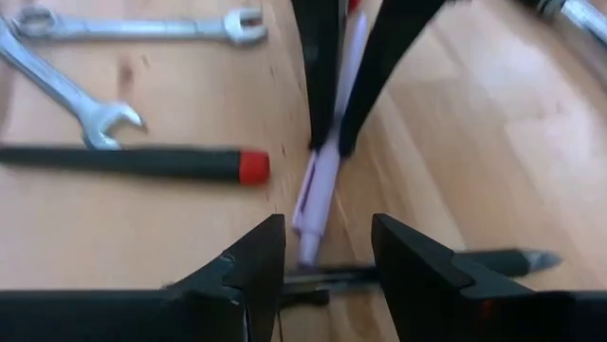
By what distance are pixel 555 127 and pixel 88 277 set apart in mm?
208

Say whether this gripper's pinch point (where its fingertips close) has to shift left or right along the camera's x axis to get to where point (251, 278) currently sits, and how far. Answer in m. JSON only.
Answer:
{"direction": "left", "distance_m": 0.021}

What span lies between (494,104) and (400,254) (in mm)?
111

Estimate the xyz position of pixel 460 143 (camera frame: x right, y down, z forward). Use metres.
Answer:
(0.070, -0.014, 0.139)

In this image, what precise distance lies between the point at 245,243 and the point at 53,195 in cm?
9.2

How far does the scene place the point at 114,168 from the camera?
0.121 metres

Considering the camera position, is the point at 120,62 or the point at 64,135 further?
the point at 120,62

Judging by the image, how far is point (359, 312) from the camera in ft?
0.342

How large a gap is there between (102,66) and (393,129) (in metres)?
0.145

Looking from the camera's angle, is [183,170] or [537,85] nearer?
[183,170]

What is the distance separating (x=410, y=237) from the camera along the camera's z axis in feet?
0.270

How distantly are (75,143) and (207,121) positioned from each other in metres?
0.056

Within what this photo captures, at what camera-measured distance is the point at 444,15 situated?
18.2 centimetres

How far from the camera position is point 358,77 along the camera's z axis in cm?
11.8

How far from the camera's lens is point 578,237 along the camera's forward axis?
120 mm

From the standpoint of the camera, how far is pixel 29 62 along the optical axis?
147 mm

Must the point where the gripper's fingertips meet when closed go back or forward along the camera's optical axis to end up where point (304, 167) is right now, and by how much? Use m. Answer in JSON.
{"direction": "forward", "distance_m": 0.020}

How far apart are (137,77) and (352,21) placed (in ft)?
0.382

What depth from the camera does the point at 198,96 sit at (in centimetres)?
14.5

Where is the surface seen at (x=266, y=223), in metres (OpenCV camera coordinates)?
(-0.012, 0.015, 0.094)

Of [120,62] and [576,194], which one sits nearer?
[576,194]

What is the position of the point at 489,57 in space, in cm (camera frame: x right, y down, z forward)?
(10.1, -6.4, 16.7)

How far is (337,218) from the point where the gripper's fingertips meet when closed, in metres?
0.010

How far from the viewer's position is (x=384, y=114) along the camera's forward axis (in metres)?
0.145

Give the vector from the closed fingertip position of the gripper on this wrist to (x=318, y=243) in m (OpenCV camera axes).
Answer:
(-0.006, 0.007, 0.004)
